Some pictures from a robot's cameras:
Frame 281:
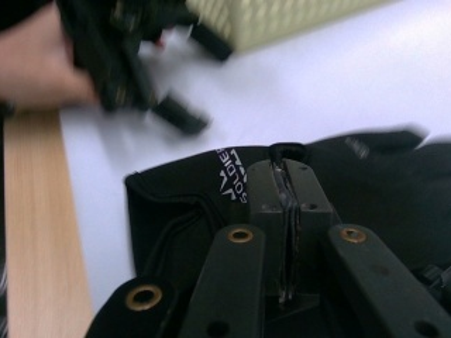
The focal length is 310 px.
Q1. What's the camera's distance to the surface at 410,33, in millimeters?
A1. Around 319 mm

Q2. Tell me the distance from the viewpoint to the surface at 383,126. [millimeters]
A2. Around 247 mm

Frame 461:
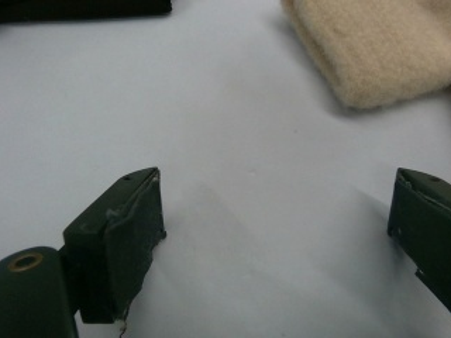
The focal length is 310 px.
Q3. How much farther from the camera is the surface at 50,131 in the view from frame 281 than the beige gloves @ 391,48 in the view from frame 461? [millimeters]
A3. 159 mm

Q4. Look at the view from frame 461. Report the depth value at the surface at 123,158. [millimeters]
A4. Around 123 mm

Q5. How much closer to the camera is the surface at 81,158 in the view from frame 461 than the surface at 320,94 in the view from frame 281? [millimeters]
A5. 151 mm

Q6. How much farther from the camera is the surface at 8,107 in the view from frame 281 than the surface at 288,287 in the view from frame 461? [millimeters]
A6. 190 mm

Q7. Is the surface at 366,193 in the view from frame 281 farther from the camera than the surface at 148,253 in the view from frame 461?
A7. Yes

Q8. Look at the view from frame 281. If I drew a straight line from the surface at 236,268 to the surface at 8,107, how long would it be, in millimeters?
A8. Around 306 mm

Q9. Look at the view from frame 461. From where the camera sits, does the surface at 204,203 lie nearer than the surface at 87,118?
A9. Yes

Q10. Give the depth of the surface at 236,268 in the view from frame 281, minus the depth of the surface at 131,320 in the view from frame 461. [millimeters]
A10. -33 mm

